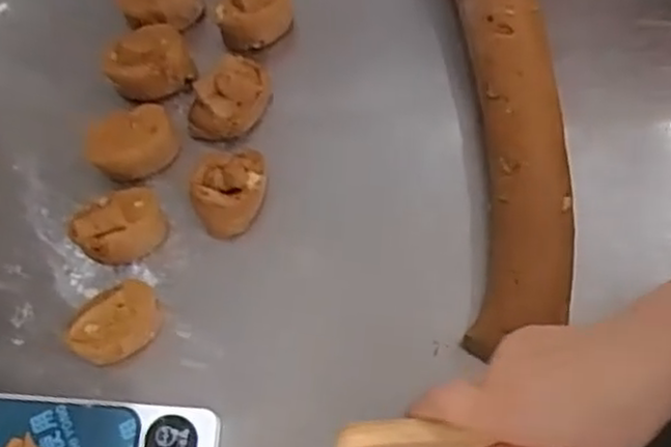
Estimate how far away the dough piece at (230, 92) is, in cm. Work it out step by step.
Endpoints: (229, 54), (229, 140)
True size ≈ 6.3 cm
Size in the image = 140 - 54 = 86 px
Focal length ≈ 750 px
Distance from the camera = focal length × true size / size in the image = 750 × 6.3 / 86 = 54.9 cm
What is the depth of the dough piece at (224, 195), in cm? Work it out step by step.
Endpoints: (228, 152), (228, 239)
True size ≈ 6.3 cm
Size in the image = 239 - 152 = 87 px
Distance from the camera = focal length × true size / size in the image = 750 × 6.3 / 87 = 54.3 cm
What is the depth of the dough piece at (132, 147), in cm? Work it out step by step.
Endpoints: (84, 143), (179, 144)
True size ≈ 6.9 cm
Size in the image = √((179 - 84)² + (144 - 143)²) = 95 px
Distance from the camera = focal length × true size / size in the image = 750 × 6.9 / 95 = 54.5 cm
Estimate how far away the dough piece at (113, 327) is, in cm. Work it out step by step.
Endpoints: (70, 350), (157, 297)
True size ≈ 7.0 cm
Size in the image = √((157 - 70)² + (350 - 297)²) = 102 px
Distance from the camera = focal length × true size / size in the image = 750 × 7.0 / 102 = 51.5 cm
